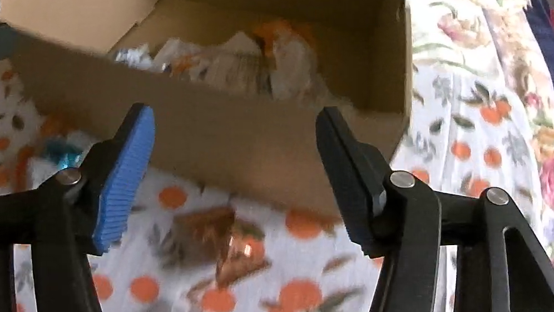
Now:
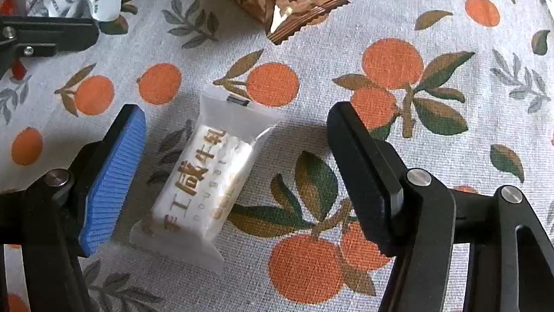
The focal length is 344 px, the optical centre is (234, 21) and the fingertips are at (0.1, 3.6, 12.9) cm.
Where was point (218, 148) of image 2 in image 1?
out of view
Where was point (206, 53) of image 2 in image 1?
[176, 274]
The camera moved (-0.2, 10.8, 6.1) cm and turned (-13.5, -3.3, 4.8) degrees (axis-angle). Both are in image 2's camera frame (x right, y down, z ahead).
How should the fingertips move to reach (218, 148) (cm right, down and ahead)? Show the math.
Same point in image 1: out of view, so can't triangulate
Depth by eye ≈ 10.8 cm
Right of the camera ≈ -0.5 cm
Down from the camera ≈ 4.2 cm
Offset = (right, down, depth) - fingertips = (-0.5, 4.2, 10.8) - (0.1, 3.6, 12.9) = (-0.6, 0.6, -2.1) cm
Would closing now pinch that exact spot? yes
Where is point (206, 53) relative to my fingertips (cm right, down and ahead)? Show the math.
Same point in image 1: (176, 274)
Lens distortion: too large to triangulate
Depth by eye ≈ 15.2 cm
Right of the camera = (x - centre x) · depth / focal length = (206 - 234) · 15.2 / 344 = -1.2 cm
Down from the camera = (y - centre y) · depth / focal length = (53 - 21) · 15.2 / 344 = 1.4 cm
Offset = (right, down, depth) - fingertips = (-1.2, 1.4, 15.2) - (0.1, 3.6, 12.9) = (-1.3, -2.2, 2.3) cm
Would closing now pinch that exact spot? no
